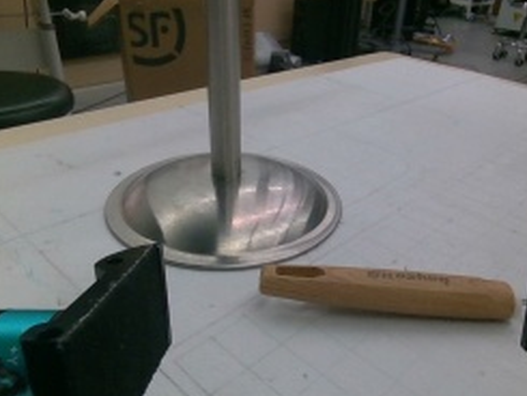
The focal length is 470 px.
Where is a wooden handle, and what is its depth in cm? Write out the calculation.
Position in the image: (388, 291)
Edge pixels: (261, 281), (516, 302)
Span in the image = sqrt((516 - 261)**2 + (302 - 281)**2) = 256 px
True span ~ 12.2 cm
Depth = focal length * true span / span in the image = 470 * 12.2 / 256 = 22.4 cm
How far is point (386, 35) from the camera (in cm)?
361.0
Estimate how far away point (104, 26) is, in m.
2.398
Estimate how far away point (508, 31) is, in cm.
432.1
